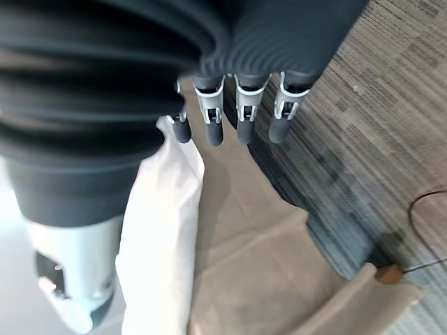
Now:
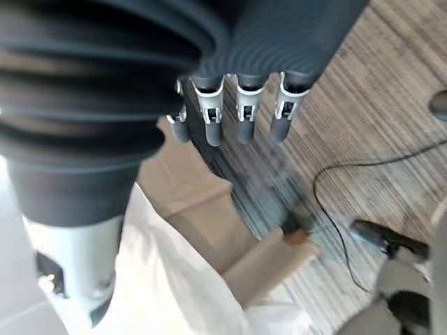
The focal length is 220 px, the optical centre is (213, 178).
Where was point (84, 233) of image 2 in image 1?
on the gripper
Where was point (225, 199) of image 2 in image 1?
[301, 229]
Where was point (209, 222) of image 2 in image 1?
[286, 257]
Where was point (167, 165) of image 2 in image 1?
[237, 192]
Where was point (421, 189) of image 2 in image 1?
out of view
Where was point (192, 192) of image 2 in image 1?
[266, 222]
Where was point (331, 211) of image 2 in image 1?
[435, 245]
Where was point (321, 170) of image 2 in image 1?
[419, 196]
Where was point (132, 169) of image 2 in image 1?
on the gripper
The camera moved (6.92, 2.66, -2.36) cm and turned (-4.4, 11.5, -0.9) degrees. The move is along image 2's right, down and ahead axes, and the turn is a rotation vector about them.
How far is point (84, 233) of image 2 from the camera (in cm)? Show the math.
In image 1: it moves with the camera, so can't triangulate
Estimated depth ≈ 6.7 cm
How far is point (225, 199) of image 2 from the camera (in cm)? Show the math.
In image 1: (301, 229)
Lens distortion: small
Without the rotation = (301, 229) rotated by (4.4, -11.5, 0.9) degrees = (251, 210)
Shift in x = 251 − 225 = 26 px
Pixels from centre = 251 − 213 = 38 px
Depth = (focal length × move right − pixels from centre × move ahead) / shift = (220 × 6.92 − 38 × (-2.36)) / 26 = (1522.4 − (-89.68)) / 26 = 1612.08 / 26 = 62.0 cm
